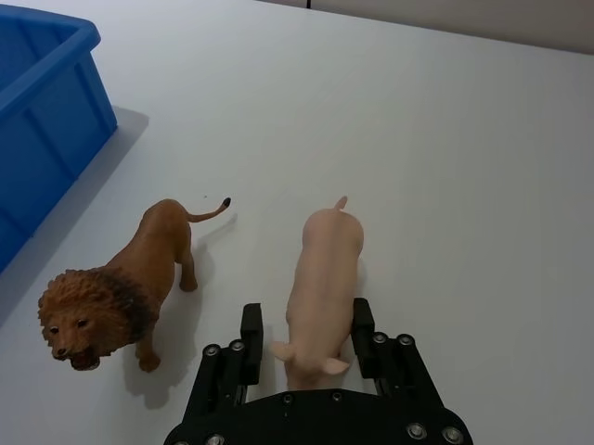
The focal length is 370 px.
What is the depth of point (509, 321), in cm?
19.0
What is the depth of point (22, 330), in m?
0.179
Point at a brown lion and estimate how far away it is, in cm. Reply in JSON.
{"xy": [99, 310], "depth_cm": 12.2}
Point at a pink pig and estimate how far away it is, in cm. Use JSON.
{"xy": [322, 294], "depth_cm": 15.8}
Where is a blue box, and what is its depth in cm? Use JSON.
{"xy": [57, 113], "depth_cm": 20.9}
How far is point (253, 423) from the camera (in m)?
0.103
